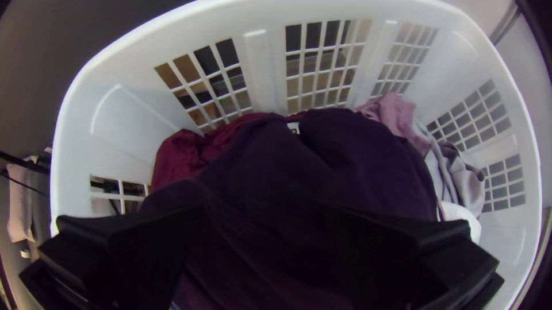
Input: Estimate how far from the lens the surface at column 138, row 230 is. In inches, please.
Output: roughly 2.1 in
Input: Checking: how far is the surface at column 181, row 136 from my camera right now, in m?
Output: roughly 0.234 m
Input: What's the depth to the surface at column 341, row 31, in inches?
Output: roughly 6.6 in
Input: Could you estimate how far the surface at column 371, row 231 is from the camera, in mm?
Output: roughly 63 mm
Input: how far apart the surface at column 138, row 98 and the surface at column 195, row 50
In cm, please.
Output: roughly 8.0 cm
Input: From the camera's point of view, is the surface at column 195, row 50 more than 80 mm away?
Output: yes
